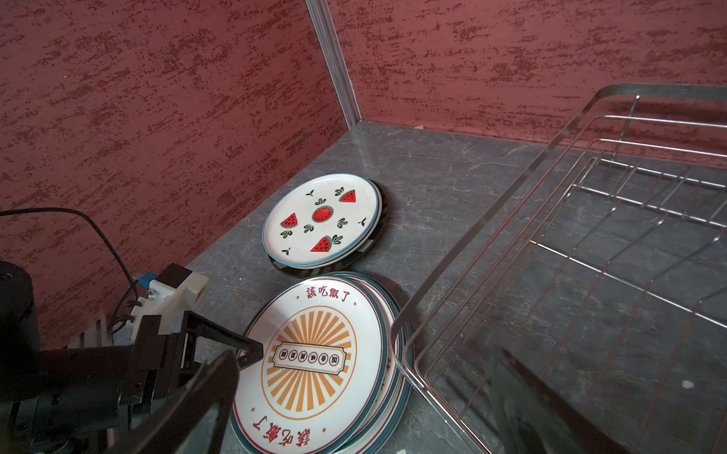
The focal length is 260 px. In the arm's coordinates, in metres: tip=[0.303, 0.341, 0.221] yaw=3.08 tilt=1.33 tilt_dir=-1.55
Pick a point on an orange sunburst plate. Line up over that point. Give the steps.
Orange sunburst plate: at (311, 361)
Where the gripper would land: below the picture
Offset right in the picture ~ -0.115 m
Offset up in the picture ~ 0.083 m
Picture right, in the arm's axes = (cos(yaw), sin(yaw)) = (cos(3.08), sin(3.08)) = (-0.998, 0.062)
Picture up, in the arm's axes = (-sin(yaw), cos(yaw)) = (-0.062, -0.998)
Move = offset right * picture right + offset up * picture up = -0.115 * (-0.998, 0.062) + 0.083 * (-0.062, -0.998) = (0.110, -0.090) m
Target = tip + move = (0.303, 0.341) + (0.110, -0.090) = (0.413, 0.251) m
Length of the move = sqrt(0.110**2 + (-0.090)**2) = 0.142 m
Lined up to begin with (within 0.02 m)? 0.142 >= 0.02, so no
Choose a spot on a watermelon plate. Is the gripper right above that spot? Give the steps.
Watermelon plate: at (320, 220)
Where the gripper would land: below the picture
Offset right in the picture ~ -0.121 m
Offset up in the picture ~ 0.300 m
Picture right, in the arm's axes = (cos(yaw), sin(yaw)) = (cos(3.08), sin(3.08)) = (-0.998, 0.062)
Picture up, in the arm's axes = (-sin(yaw), cos(yaw)) = (-0.062, -0.998)
Move = offset right * picture right + offset up * picture up = -0.121 * (-0.998, 0.062) + 0.300 * (-0.062, -0.998) = (0.102, -0.307) m
Target = tip + move = (0.303, 0.341) + (0.102, -0.307) = (0.405, 0.034) m
Length of the move = sqrt(0.102**2 + (-0.307)**2) = 0.324 m
Lined up (within 0.02 m)? 0.324 >= 0.02, so no
